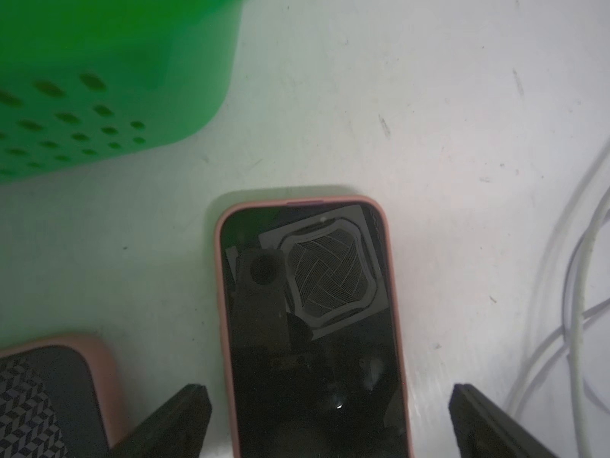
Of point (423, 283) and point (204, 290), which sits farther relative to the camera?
point (423, 283)

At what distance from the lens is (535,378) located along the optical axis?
5.71 inches

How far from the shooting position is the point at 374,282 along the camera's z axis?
0.378ft

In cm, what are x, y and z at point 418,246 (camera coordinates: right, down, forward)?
(5.9, 0.9, 13.5)

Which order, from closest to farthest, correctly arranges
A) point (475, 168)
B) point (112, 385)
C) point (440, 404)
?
point (112, 385) < point (440, 404) < point (475, 168)

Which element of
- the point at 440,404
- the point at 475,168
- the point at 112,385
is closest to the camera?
the point at 112,385

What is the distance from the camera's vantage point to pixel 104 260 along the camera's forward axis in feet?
0.318

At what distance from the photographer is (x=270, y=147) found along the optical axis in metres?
0.120

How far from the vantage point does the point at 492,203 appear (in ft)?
0.493

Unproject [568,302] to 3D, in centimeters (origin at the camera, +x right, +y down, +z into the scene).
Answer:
(15.8, 4.1, 15.7)

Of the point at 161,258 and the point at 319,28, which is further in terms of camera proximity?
the point at 319,28

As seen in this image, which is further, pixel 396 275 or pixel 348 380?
pixel 396 275

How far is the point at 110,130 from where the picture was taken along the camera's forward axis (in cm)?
7.9

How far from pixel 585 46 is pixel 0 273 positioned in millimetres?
348

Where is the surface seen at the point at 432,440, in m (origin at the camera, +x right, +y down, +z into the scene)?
(0.063, 0.098, 0.127)

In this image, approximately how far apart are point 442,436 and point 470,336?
0.048 metres

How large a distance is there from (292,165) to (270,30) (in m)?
0.065

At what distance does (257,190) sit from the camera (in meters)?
0.116

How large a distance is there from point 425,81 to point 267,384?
167 mm

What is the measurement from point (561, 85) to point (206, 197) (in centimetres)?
23.6

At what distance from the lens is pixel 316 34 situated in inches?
5.28

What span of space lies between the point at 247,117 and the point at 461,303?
140 millimetres

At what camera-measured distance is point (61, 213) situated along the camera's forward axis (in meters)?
0.095
